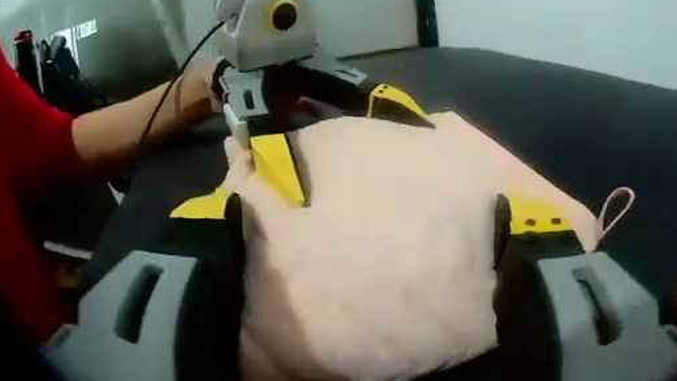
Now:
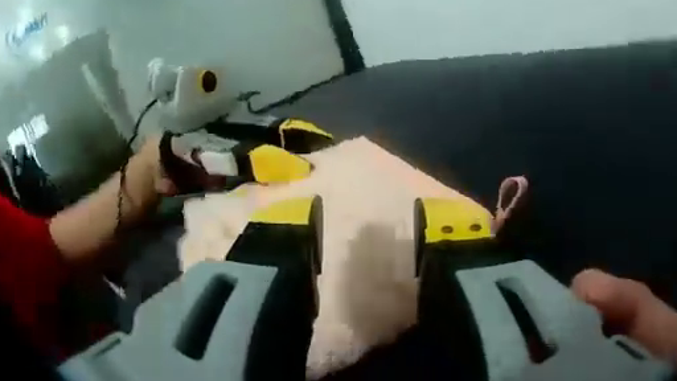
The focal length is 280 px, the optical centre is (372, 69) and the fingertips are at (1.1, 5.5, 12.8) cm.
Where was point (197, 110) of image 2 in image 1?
[261, 47]
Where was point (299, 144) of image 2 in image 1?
[391, 117]
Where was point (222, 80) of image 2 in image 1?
[303, 18]
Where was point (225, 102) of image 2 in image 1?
[298, 45]
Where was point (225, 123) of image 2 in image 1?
[298, 68]
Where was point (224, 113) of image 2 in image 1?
[297, 56]
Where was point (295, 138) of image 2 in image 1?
[388, 110]
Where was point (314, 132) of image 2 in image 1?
[410, 110]
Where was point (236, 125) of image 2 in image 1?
[313, 72]
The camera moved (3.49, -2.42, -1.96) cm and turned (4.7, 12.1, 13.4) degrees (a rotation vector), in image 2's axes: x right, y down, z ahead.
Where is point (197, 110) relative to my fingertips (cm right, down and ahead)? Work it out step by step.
In image 1: (261, 47)
Lens distortion: too large to triangulate
Depth ~ 23.6 cm
Right of the camera ~ -17.4 cm
Down from the camera ~ 4.1 cm
From the fingertips = (right, down, depth) - fingertips = (-17.4, 4.1, 23.6) - (1.1, 5.5, 12.8) = (-18.5, -1.4, 10.8) cm
Between the fingers? no
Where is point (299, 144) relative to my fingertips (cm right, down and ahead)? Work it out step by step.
In image 1: (391, 117)
Lens distortion: too large to triangulate
Depth ~ 27.4 cm
Right of the camera ~ -7.6 cm
Down from the camera ~ 7.8 cm
From the fingertips = (right, down, depth) - fingertips = (-7.6, 7.8, 27.4) - (1.1, 5.5, 12.8) = (-8.7, 2.3, 14.6) cm
Between the fingers? no
